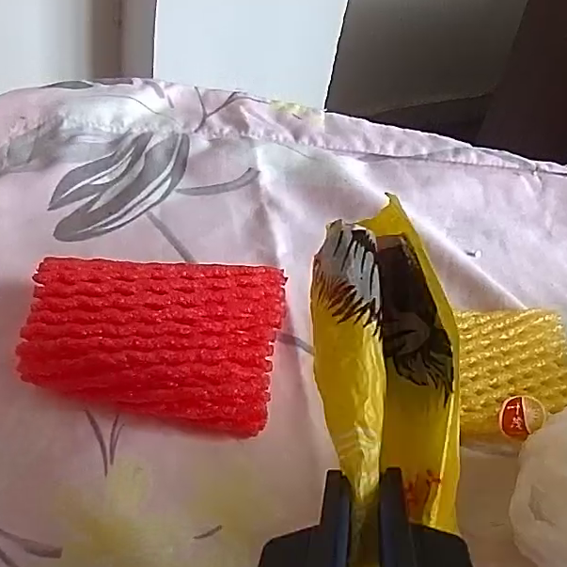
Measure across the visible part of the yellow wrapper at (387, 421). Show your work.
True size ≈ 2.9 cm
Edge pixels: (327, 425), (457, 417)
Size in the image = √((457 - 327)² + (425 - 417)²) = 130 px
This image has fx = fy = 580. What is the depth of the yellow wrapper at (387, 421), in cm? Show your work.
Depth = focal length × true size / size in the image = 580 × 2.9 / 130 = 12.9 cm
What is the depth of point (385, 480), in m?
0.115
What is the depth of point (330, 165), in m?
0.286
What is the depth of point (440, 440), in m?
0.125
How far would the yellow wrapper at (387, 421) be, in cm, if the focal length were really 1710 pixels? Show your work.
Depth = focal length × true size / size in the image = 1710 × 2.9 / 130 = 38.1 cm
